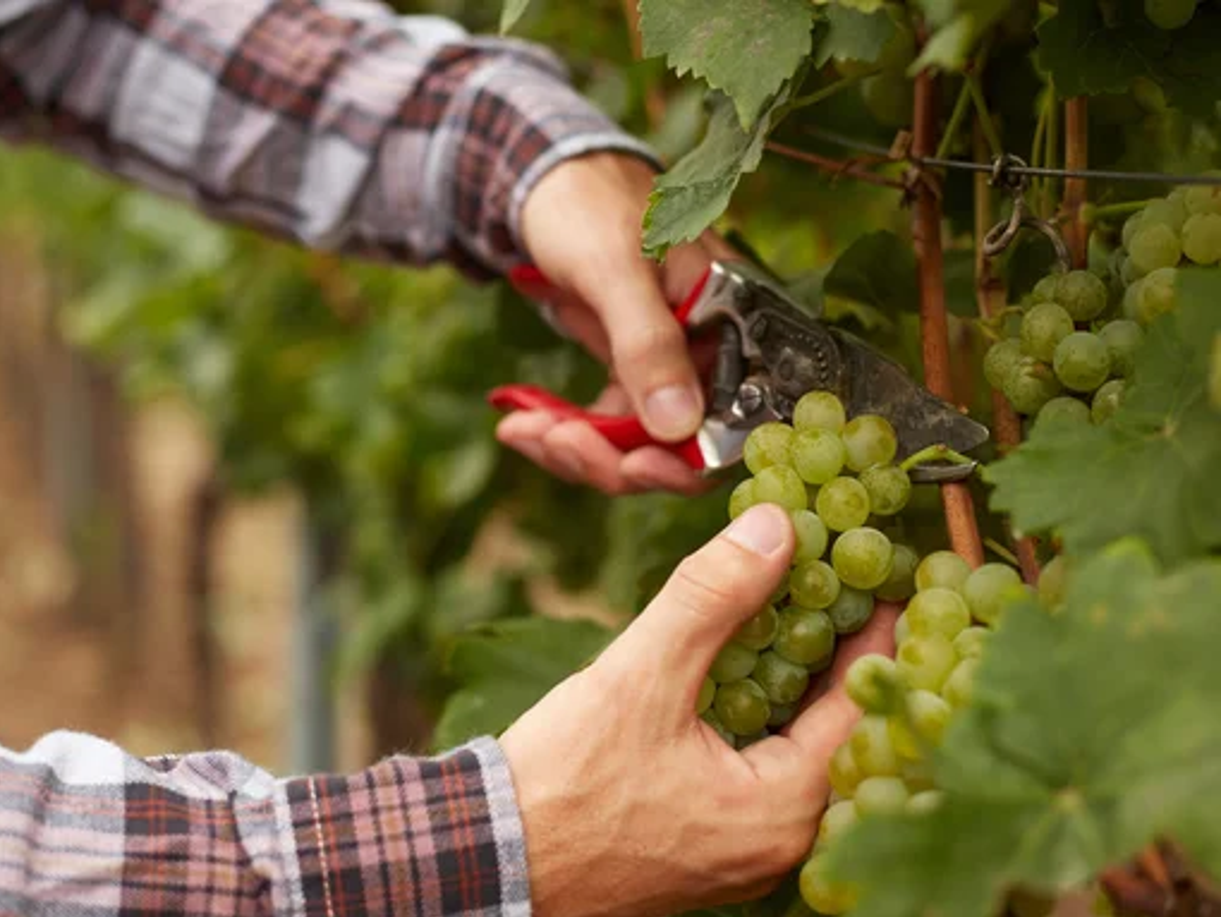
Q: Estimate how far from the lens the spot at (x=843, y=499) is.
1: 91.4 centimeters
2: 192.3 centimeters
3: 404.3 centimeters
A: 1: 91.4 centimeters
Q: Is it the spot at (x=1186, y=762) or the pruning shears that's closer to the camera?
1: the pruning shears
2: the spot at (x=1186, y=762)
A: 2: the spot at (x=1186, y=762)
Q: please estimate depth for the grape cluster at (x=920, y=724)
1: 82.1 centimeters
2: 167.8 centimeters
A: 1: 82.1 centimeters
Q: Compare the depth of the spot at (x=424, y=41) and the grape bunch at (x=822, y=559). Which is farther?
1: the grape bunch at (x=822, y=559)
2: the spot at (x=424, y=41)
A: 2: the spot at (x=424, y=41)
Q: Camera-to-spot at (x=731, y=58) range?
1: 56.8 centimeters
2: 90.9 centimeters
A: 2: 90.9 centimeters
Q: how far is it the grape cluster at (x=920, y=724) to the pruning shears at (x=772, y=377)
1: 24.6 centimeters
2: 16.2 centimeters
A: 1: 24.6 centimeters
